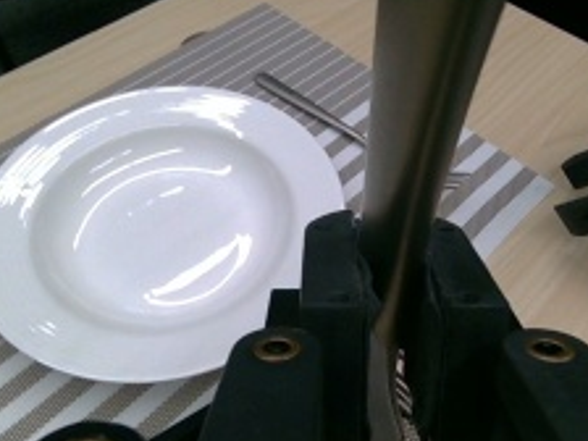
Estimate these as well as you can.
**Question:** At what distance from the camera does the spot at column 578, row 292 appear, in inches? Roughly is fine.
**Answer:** 13 in

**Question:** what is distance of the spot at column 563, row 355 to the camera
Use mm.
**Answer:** 68 mm

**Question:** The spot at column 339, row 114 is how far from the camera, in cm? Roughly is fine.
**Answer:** 43 cm

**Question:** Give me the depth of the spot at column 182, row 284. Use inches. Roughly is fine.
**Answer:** 13 in

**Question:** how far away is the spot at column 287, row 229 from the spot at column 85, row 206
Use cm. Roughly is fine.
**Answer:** 13 cm

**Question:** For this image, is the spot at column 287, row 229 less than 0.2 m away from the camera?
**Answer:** No

